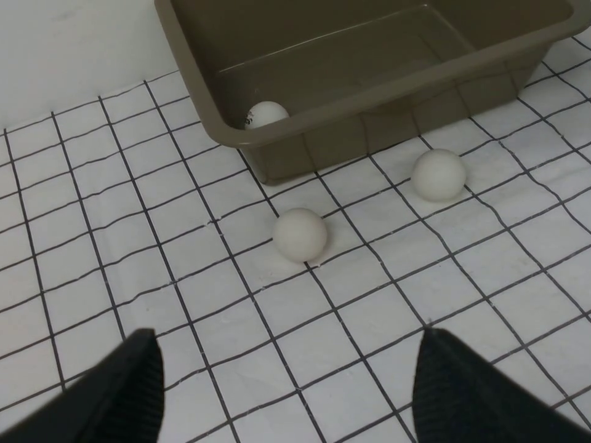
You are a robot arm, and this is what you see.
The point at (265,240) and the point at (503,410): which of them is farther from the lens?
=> The point at (265,240)
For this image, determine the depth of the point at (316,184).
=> 46.7 cm
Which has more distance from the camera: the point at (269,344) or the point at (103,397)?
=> The point at (269,344)
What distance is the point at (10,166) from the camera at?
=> 51.1 cm
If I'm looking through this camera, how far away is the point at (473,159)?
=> 46.9 cm
